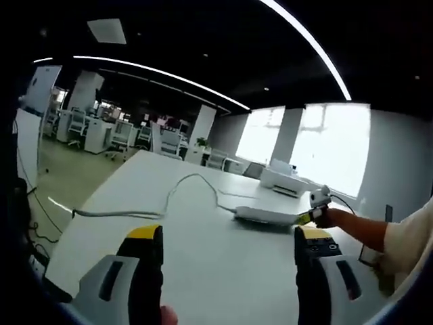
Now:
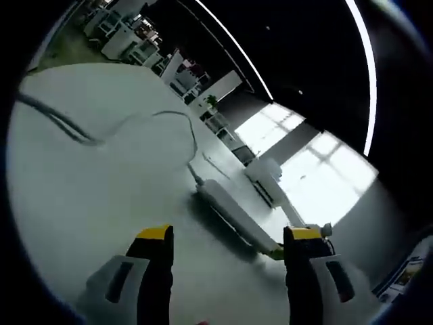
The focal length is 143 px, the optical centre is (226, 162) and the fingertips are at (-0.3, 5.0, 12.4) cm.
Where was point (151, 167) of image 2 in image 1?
[201, 215]
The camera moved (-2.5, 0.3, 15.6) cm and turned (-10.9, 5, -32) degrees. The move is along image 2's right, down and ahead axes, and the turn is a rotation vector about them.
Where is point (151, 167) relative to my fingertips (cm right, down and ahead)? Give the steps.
Match in image 1: (201, 215)
Lens distortion: too large to triangulate
Depth by eye ≈ 19.4 cm
Right of the camera ≈ -11.3 cm
Down from the camera ≈ 0.8 cm
From the fingertips = (right, down, depth) − fingertips = (-11.3, 0.8, 19.4) − (-0.3, 5.0, 12.4) = (-11.0, -4.2, 7.0) cm
Between the fingers? no
